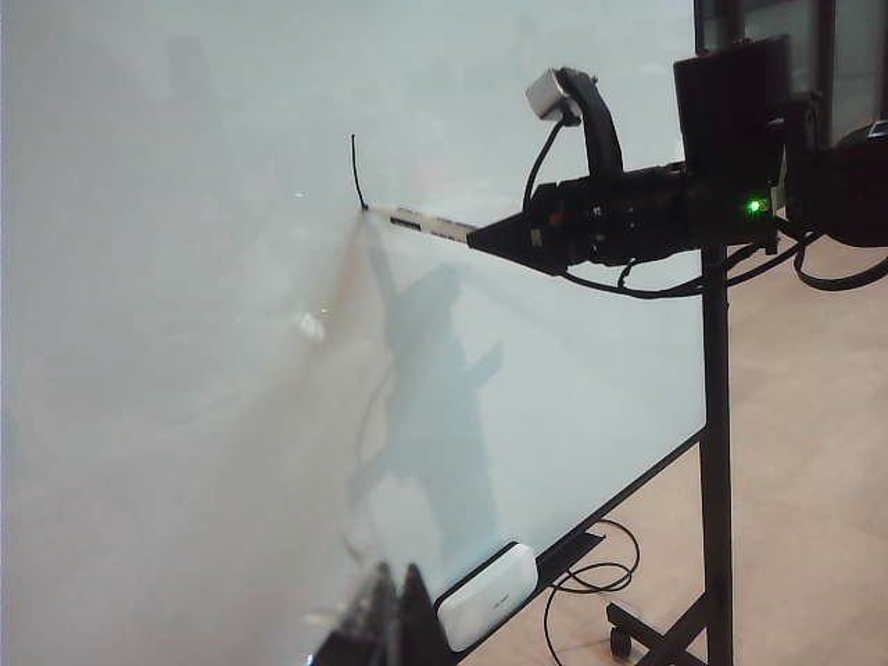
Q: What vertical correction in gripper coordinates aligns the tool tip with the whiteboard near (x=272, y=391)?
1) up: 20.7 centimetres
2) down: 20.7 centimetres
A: 2
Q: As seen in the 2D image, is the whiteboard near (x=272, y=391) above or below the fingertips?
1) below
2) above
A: 2
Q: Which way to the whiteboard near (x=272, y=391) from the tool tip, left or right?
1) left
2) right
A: 1
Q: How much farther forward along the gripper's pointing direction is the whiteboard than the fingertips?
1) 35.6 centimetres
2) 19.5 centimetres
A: 1
